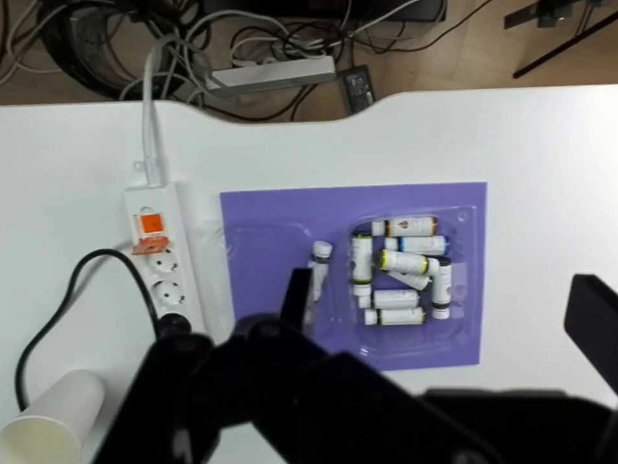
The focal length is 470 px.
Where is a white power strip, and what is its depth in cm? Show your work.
Position in the image: (296, 73)
Opposite edges: (207, 85), (335, 68)
Span in the image = sqrt((335 - 207)^2 + (85 - 68)^2) = 129 px
True span: about 32.2 cm
Depth = focal length * true span / span in the image = 470 * 32.2 / 129 = 117.3 cm
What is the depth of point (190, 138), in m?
0.537
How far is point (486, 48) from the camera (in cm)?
126.5
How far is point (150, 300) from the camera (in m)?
0.482
